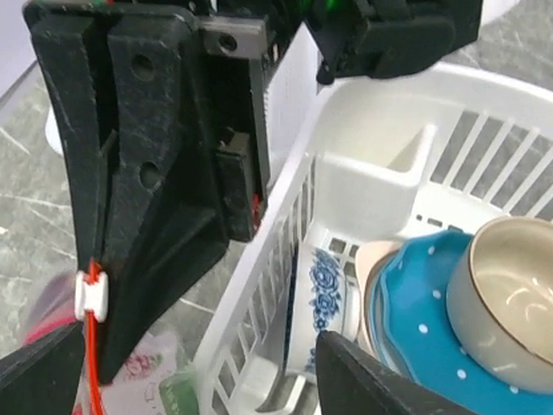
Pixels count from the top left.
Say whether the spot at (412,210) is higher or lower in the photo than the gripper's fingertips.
higher
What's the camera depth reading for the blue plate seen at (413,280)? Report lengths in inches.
approximately 17.7 inches
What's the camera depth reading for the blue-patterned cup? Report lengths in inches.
approximately 16.0 inches
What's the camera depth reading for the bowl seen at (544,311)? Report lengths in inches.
approximately 17.7 inches
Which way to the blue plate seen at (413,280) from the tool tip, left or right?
right
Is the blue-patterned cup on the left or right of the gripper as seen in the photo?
right
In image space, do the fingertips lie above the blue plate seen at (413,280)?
no
